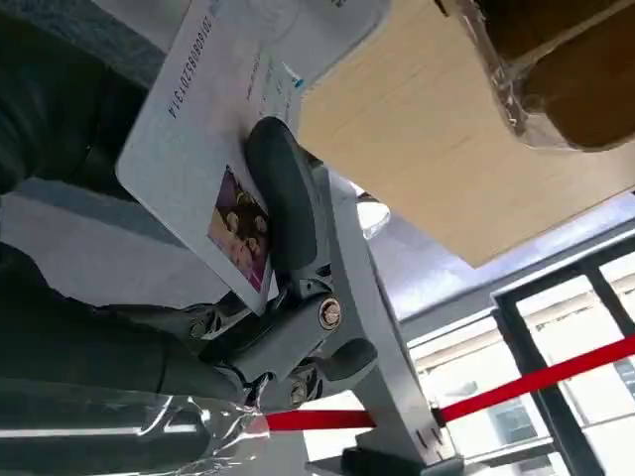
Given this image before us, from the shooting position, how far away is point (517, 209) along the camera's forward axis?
489mm

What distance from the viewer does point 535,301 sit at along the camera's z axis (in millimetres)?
3233

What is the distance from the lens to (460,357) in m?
3.50

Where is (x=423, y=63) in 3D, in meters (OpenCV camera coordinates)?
(0.066, -0.109, 0.272)

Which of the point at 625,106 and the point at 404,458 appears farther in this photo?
the point at 404,458

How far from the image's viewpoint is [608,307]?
9.594 feet

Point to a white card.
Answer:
[198, 140]

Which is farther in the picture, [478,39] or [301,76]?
[301,76]

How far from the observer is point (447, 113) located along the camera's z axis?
31.8 centimetres

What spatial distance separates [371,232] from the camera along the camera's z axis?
2034mm

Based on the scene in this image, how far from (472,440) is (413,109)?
136.41 inches

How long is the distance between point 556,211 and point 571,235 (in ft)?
8.54

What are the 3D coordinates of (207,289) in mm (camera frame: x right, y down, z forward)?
(-543, 252, 2094)

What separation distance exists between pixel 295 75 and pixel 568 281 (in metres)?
3.39

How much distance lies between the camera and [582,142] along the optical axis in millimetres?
137

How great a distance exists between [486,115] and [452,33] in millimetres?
93

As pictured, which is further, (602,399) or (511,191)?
(602,399)

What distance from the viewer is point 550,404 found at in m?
2.90
